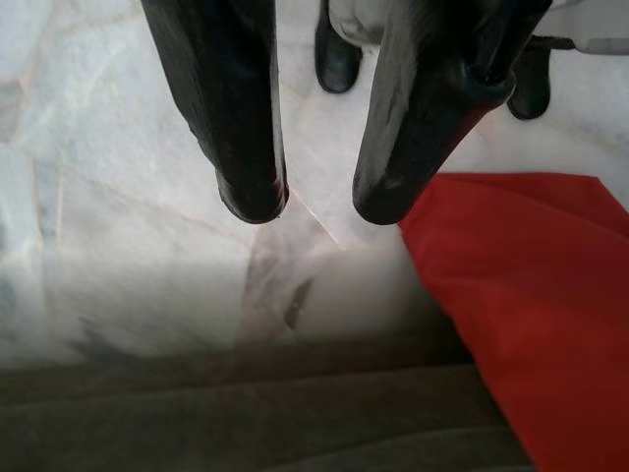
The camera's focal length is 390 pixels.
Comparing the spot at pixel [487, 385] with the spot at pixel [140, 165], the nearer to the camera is the spot at pixel [487, 385].
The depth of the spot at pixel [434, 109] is 6 centimetres.
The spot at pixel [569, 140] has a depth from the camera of 63 centimetres.
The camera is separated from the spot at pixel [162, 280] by 67 centimetres.
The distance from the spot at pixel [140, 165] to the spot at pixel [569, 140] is 70 centimetres.
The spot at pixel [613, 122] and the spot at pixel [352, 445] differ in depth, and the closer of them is the spot at pixel [352, 445].
